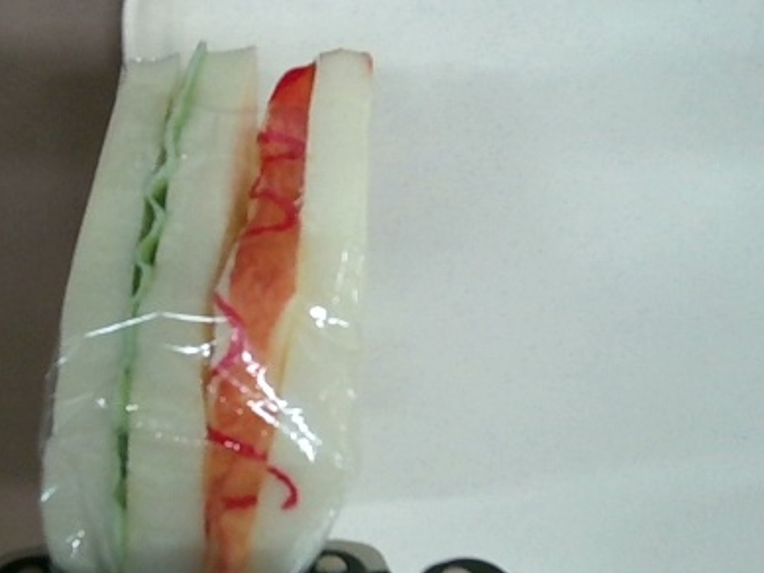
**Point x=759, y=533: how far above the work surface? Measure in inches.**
It's 0.0 inches up.

